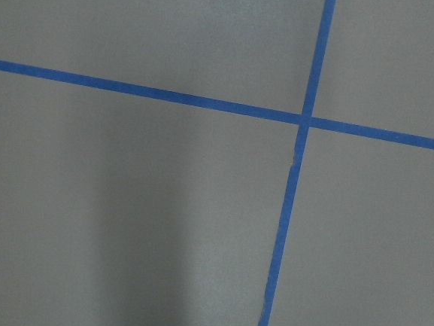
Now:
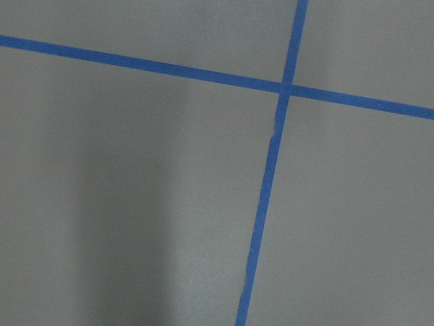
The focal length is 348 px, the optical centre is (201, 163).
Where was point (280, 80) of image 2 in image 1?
[299, 113]
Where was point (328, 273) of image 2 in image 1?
[345, 300]
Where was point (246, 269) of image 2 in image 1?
[264, 294]
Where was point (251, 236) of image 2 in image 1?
[270, 262]
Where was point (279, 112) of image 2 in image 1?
[298, 142]
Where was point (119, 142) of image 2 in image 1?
[144, 169]
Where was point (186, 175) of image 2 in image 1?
[207, 202]
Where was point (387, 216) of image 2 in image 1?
[404, 245]
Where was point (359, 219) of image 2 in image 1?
[376, 248]
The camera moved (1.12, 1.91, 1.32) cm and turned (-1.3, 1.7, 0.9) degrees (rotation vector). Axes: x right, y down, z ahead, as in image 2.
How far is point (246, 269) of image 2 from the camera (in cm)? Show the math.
In image 1: (264, 294)
Lens distortion: small
Corrected for the turn = (264, 294) rotated by (1.3, -1.7, -0.9) degrees = (255, 284)
Disparity in y = 284 - 269 = 15 px
Pixels from centre = 284 - 163 = 121 px
Depth = (focal length × move down - pixels from centre × move ahead) / disparity = (348 × 1.91 - 121 × 1.32) / 15 = (664.68 - 159.72) / 15 = 504.96 / 15 = 33.7 cm
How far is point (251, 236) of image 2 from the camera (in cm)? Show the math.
In image 1: (270, 262)
Lens distortion: small
Corrected for the turn = (270, 262) rotated by (1.3, -1.7, -0.9) degrees = (260, 252)
Disparity in y = 252 - 236 = 16 px
Pixels from centre = 252 - 163 = 89 px
Depth = (focal length × move down - pixels from centre × move ahead) / disparity = (348 × 1.91 - 89 × 1.32) / 16 = (664.68 - 117.48) / 16 = 547.2 / 16 = 34.2 cm
